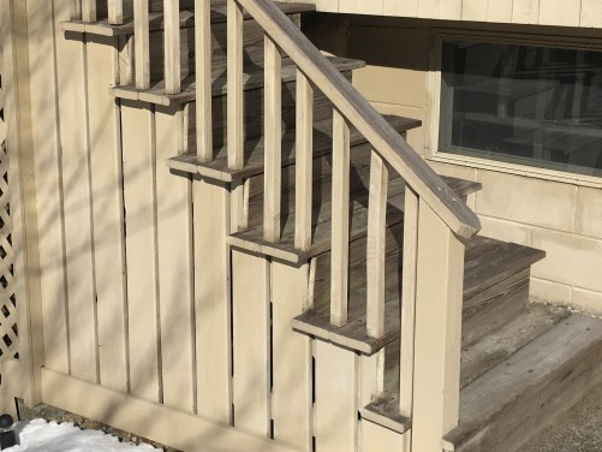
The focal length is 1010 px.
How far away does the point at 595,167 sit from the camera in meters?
4.87

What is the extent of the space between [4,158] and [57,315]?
0.66 m

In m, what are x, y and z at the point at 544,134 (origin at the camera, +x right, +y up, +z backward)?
(1.17, 0.45, -4.99)

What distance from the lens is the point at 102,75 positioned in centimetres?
360

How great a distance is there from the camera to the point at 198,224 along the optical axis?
3431 mm

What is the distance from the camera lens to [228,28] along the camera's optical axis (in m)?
3.13

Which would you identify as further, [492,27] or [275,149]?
[492,27]

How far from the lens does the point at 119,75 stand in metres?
3.55

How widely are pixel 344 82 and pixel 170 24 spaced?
2.29 feet

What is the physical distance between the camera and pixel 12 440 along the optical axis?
12.5ft

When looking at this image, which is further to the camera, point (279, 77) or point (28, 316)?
point (28, 316)

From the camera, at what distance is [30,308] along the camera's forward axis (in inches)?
158

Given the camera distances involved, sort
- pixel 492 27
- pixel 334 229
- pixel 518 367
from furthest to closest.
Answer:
pixel 492 27 > pixel 518 367 > pixel 334 229

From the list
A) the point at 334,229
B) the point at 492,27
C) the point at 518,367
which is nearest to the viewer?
the point at 334,229

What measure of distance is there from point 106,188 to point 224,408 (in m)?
0.91

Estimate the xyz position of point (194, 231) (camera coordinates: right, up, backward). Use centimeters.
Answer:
(-37, -2, -345)

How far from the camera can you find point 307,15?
5.22 metres

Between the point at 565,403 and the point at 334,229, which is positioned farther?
the point at 565,403

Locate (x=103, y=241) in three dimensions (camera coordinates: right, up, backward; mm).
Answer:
(-741, -58, -3769)

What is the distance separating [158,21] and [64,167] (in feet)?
2.23

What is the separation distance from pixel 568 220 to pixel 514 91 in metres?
0.67

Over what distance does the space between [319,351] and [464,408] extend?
47cm

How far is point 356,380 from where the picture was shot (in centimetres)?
313
